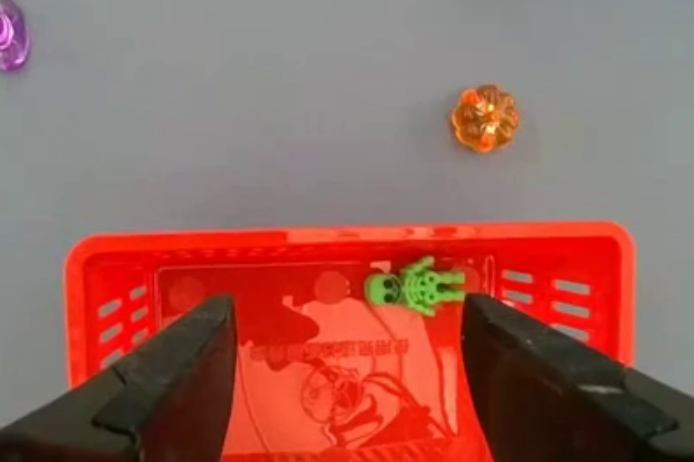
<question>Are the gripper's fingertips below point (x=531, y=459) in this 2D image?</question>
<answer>No.</answer>
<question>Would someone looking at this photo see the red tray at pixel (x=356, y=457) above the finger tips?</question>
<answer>No.</answer>
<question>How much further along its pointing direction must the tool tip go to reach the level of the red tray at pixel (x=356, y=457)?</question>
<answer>2.7 in along the approach axis.</answer>
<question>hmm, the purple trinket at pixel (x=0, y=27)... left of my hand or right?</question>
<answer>Left, no doubt.</answer>
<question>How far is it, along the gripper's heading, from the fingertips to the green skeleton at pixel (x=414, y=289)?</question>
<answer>Something like 3.2 in.</answer>
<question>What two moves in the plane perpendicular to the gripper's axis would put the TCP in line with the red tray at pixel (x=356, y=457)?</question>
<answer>Shift 0.4 in right and 3.8 in down.</answer>
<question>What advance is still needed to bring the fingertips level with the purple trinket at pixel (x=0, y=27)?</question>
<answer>3.8 in or so.</answer>
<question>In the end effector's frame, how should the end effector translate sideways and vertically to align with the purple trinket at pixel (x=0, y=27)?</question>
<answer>Move 4.3 in left and 2.1 in up.</answer>
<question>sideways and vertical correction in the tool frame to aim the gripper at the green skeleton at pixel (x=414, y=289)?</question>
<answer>You'd move 1.1 in right and 1.3 in down.</answer>
